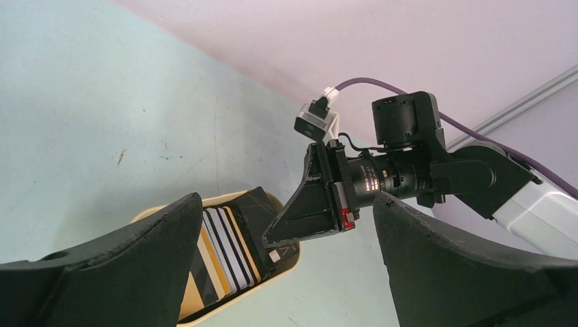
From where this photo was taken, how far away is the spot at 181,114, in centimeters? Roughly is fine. about 39 centimeters
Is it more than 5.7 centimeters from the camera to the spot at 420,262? yes
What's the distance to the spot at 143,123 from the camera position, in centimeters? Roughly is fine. about 35 centimeters
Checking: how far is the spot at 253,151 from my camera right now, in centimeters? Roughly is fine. about 45 centimeters
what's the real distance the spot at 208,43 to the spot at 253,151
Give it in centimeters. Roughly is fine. about 21 centimeters
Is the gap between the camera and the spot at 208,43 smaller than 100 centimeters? yes
